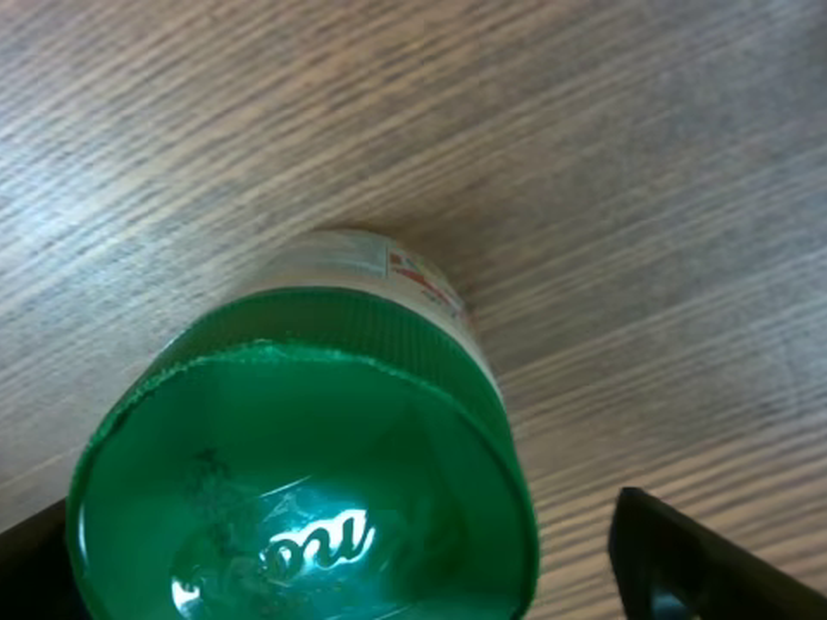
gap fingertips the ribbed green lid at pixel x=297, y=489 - 26 mm
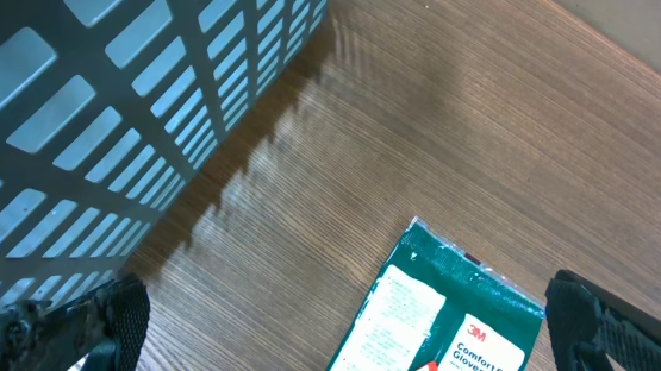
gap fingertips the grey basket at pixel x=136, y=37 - 107 mm
